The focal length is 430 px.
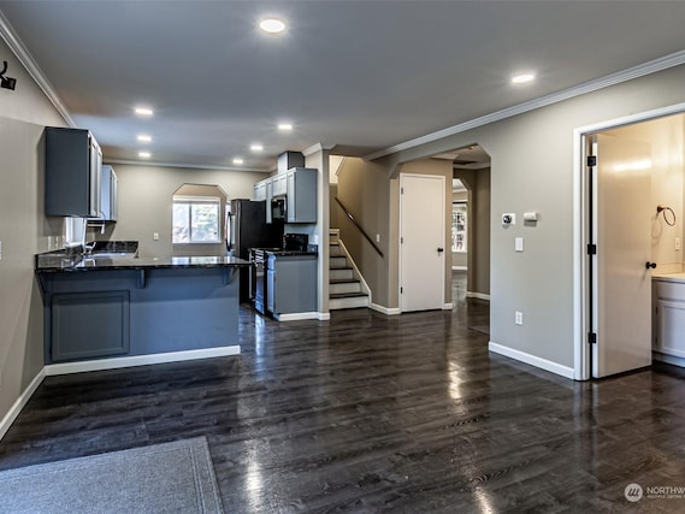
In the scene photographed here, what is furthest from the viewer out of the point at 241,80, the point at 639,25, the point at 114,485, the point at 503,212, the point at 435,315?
the point at 435,315

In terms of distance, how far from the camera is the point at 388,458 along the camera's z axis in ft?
7.84

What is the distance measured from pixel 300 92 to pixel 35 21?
190 centimetres

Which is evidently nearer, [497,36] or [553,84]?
[497,36]

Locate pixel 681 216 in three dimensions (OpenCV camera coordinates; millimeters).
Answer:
(3486, -420, 4573)

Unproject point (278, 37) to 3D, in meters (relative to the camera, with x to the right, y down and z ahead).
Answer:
(-0.40, -1.36, 2.68)

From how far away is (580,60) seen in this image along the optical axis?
10.1 ft

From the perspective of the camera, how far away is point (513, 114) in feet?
13.9

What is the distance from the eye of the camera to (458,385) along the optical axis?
355 cm

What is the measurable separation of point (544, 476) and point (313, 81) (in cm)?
306

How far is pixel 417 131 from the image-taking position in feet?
17.3

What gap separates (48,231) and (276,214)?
351 cm

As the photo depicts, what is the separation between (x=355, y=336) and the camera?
17.1 ft

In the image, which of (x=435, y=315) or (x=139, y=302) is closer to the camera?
(x=139, y=302)

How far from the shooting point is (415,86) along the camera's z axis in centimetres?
358

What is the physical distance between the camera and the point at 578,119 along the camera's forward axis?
3.68 m

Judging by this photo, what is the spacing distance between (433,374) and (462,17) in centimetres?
274

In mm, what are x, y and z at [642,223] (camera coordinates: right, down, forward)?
(2707, -304, 4010)

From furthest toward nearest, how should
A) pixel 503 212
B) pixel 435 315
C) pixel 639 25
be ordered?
pixel 435 315 → pixel 503 212 → pixel 639 25

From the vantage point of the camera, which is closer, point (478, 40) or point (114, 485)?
point (114, 485)

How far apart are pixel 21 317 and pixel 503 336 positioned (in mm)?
4191

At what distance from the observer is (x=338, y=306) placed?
7.02 metres

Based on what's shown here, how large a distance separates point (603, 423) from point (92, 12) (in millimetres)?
3960
